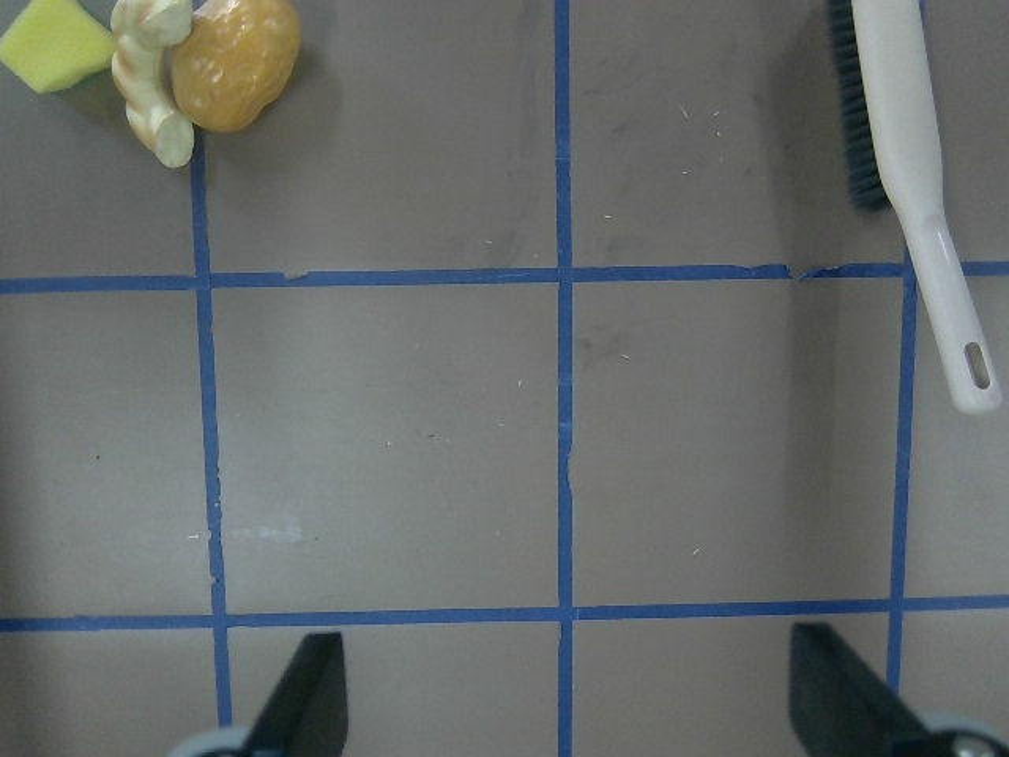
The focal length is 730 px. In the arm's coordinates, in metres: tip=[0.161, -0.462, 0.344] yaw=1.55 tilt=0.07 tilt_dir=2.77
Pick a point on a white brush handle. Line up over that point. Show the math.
White brush handle: pixel (888, 24)
Where the gripper would land: (517, 447)
Gap right in the image ≈ 0.223 m
Gap up in the image ≈ 0.255 m
Image right, in the arm's axes = (cos(yaw), sin(yaw)) = (cos(1.55), sin(1.55)) = (0.021, 1.000)
Image up, in the arm's axes = (-sin(yaw), cos(yaw)) = (-1.000, 0.021)
Move = gap right * image right + gap up * image up = 0.223 * (0.021, 1.000) + 0.255 * (-1.000, 0.021) = (-0.250, 0.228) m
Target = tip + move = (0.161, -0.462) + (-0.250, 0.228) = (-0.089, -0.234) m
Distance to move = sqrt((-0.250)^2 + 0.228^2) = 0.338 m
Already lined up (within 0.02 m)? 0.338 >= 0.02, so no
